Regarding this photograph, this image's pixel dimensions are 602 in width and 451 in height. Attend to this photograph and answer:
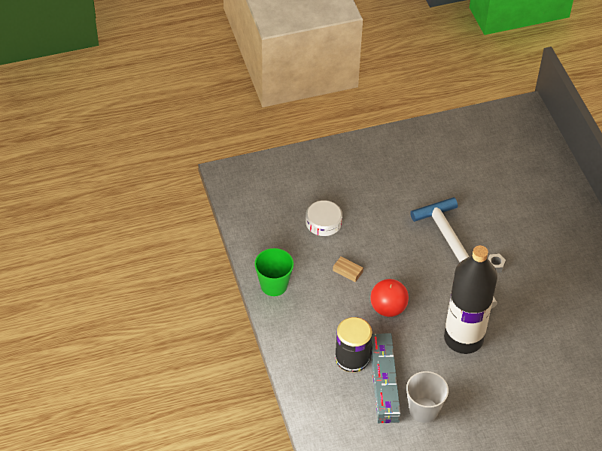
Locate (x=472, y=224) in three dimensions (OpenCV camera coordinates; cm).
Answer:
(39.9, -0.3, 330.3)

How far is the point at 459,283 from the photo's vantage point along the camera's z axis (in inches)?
114.52

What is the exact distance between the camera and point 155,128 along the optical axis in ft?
14.15

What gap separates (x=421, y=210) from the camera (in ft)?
10.80

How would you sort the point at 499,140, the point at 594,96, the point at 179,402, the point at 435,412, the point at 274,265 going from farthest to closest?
the point at 594,96
the point at 179,402
the point at 499,140
the point at 274,265
the point at 435,412

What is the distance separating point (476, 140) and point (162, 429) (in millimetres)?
1098

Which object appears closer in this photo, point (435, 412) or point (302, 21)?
point (435, 412)

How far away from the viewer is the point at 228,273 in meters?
3.98

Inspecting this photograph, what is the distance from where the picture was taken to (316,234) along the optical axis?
10.726 feet

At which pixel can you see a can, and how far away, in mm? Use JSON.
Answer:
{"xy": [353, 344], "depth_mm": 2960}

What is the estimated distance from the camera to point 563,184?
338.4cm

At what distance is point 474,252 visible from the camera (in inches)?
112.61

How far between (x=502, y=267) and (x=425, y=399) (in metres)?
0.39

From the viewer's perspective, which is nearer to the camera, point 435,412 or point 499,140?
point 435,412

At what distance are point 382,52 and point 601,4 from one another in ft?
2.53

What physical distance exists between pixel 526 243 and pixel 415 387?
509 millimetres

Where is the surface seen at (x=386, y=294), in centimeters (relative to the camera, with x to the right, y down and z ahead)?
(18.6, 15.0, 308.4)

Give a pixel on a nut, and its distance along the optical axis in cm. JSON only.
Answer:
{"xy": [499, 260], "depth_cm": 322.6}

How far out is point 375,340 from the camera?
3051 millimetres
